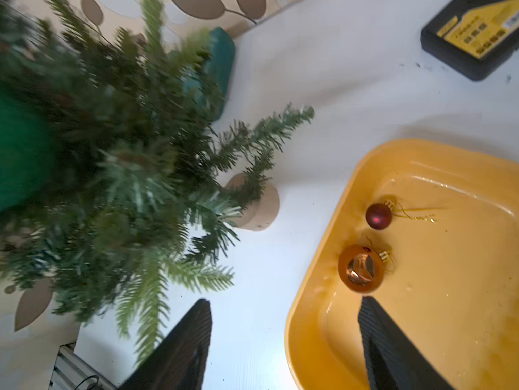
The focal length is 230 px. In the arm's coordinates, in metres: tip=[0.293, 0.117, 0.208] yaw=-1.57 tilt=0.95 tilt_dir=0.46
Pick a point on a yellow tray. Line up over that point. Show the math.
Yellow tray: pixel (482, 293)
Spot straight below the gripper: (371, 289)
Offset right in the picture ≈ 0.092 m
Offset up in the picture ≈ -0.001 m
Picture right, in the arm's axes = (cos(yaw), sin(yaw)) = (cos(-1.57), sin(-1.57)) = (0.001, -1.000)
Picture up, in the arm's axes = (-sin(yaw), cos(yaw)) = (1.000, 0.001)
Move = offset right * picture right + offset up * picture up = 0.092 * (0.001, -1.000) + (-0.001) * (1.000, 0.001) = (-0.001, -0.092) m
Goal = tip + move = (0.293, 0.117) + (-0.001, -0.092) = (0.292, 0.025) m
Distance to move = sqrt((-0.001)^2 + (-0.092)^2) = 0.092 m
Lined up already (within 0.02 m)? 0.092 >= 0.02, so no
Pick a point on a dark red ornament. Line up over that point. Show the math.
Dark red ornament: pixel (378, 214)
Spot straight below the gripper: (371, 289)
Offset right in the picture ≈ 0.016 m
Offset up in the picture ≈ 0.071 m
Picture right, in the arm's axes = (cos(yaw), sin(yaw)) = (cos(-1.57), sin(-1.57)) = (0.001, -1.000)
Picture up, in the arm's axes = (-sin(yaw), cos(yaw)) = (1.000, 0.001)
Move = offset right * picture right + offset up * picture up = 0.016 * (0.001, -1.000) + 0.071 * (1.000, 0.001) = (0.071, -0.016) m
Goal = tip + move = (0.293, 0.117) + (0.071, -0.016) = (0.364, 0.101) m
Distance to move = sqrt(0.071^2 + (-0.016)^2) = 0.073 m
Lined up already (within 0.02 m)? 0.073 >= 0.02, so no
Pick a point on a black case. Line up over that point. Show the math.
Black case: pixel (446, 49)
Spot straight below the gripper: (371, 289)
Offset right in the picture ≈ 0.110 m
Offset up in the picture ≈ 0.235 m
Picture right, in the arm's axes = (cos(yaw), sin(yaw)) = (cos(-1.57), sin(-1.57)) = (0.001, -1.000)
Picture up, in the arm's axes = (-sin(yaw), cos(yaw)) = (1.000, 0.001)
Move = offset right * picture right + offset up * picture up = 0.110 * (0.001, -1.000) + 0.235 * (1.000, 0.001) = (0.235, -0.110) m
Goal = tip + move = (0.293, 0.117) + (0.235, -0.110) = (0.528, 0.007) m
Distance to move = sqrt(0.235^2 + (-0.110)^2) = 0.259 m
Lined up already (within 0.02 m)? 0.259 >= 0.02, so no
